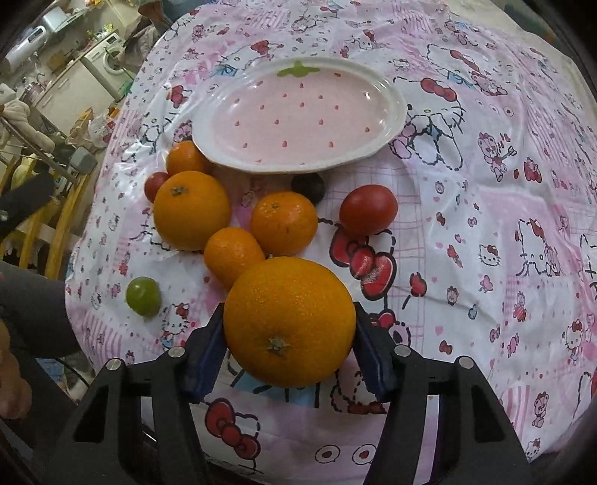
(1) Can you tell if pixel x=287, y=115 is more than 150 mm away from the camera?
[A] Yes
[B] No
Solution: [A]
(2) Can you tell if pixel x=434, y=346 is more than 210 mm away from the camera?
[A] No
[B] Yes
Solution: [A]
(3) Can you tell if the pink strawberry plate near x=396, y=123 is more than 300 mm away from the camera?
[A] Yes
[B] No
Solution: [B]
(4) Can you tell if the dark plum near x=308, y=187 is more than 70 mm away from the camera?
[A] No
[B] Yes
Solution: [B]
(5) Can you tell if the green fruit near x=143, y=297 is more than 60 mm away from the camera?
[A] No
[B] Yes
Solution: [B]
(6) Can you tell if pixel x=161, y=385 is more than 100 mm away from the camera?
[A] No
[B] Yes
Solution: [A]
